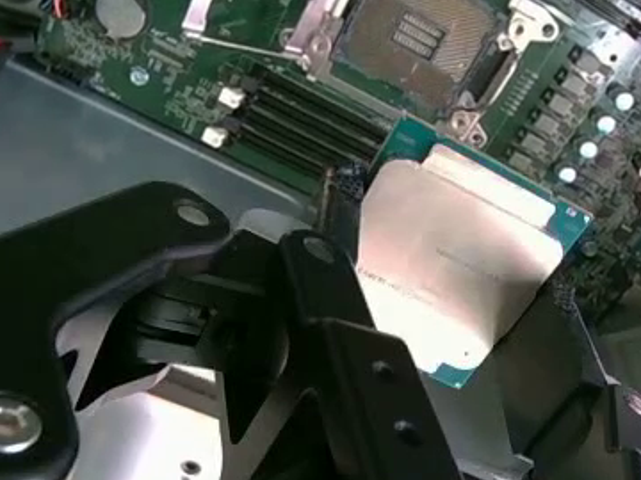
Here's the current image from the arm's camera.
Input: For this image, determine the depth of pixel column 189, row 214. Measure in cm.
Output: Around 10.8 centimetres.
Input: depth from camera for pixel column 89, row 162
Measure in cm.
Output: Roughly 29.2 centimetres from the viewpoint.
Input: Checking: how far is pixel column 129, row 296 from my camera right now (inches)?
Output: Roughly 3.7 inches.
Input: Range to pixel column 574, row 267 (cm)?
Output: About 35.3 centimetres from the camera.
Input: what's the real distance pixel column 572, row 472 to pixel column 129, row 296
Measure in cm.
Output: Roughly 7.5 centimetres.
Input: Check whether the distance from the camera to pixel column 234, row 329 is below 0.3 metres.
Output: Yes.
